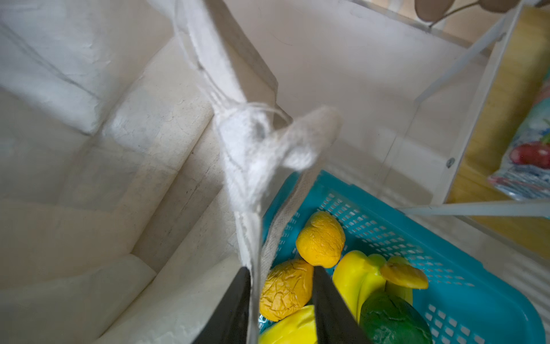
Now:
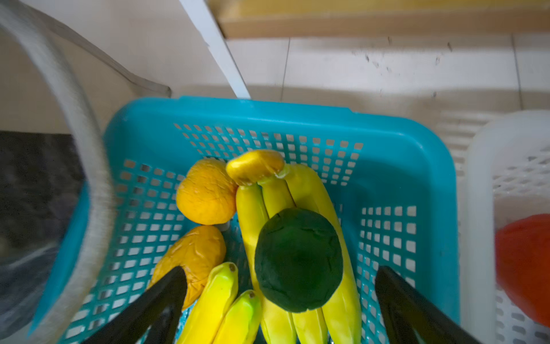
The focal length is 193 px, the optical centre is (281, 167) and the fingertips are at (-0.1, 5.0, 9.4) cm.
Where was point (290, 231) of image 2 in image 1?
[409, 327]
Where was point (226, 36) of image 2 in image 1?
[449, 201]
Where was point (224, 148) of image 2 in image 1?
[349, 218]
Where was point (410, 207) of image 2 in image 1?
out of view
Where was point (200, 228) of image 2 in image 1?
[307, 266]
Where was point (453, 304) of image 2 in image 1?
out of view
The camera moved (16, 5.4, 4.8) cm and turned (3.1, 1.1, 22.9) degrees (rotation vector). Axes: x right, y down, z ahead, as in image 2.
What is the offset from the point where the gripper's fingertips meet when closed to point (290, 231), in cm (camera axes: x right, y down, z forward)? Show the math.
Same point in image 1: (409, 327)
Lens distortion: small
Without the rotation = (409, 327) rotated by (-3.1, -1.1, -22.9) degrees = (464, 278)
Parallax in x = 464 - 290 = 174 px
Pixels from centre = 464 - 281 = 183 px
Depth = (focal length * move right - pixels from centre * move ahead) / parallax = (193 * 16 - 183 * 4.8) / 174 = (3088 - 878.4) / 174 = 2209.6 / 174 = 12.7 cm
Right of the camera ≈ 0.6 cm
Down from the camera ≈ 4.0 cm
From the fingertips = (right, down, depth) - fingertips = (0.6, 4.0, 12.7) - (-0.1, 5.0, 9.4) = (0.7, -1.0, 3.3) cm
Would closing now pinch that exact spot? no
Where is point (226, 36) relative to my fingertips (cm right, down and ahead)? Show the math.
Same point in image 1: (449, 201)
Lens distortion: small
Without the rotation = (449, 201) rotated by (-3.1, -1.1, -22.9) degrees = (445, 144)
Parallax in x = 445 - 226 = 219 px
Pixels from centre = 445 - 281 = 164 px
Depth = (focal length * move right - pixels from centre * move ahead) / parallax = (193 * 16 - 164 * 4.8) / 219 = (3088 - 787.2) / 219 = 2300.8 / 219 = 10.5 cm
Right of the camera ≈ -3.0 cm
Down from the camera ≈ -6.6 cm
From the fingertips = (right, down, depth) - fingertips = (-3.0, -6.6, 10.5) - (-0.1, 5.0, 9.4) = (-2.9, -11.6, 1.1) cm
Would closing now pinch that exact spot? no
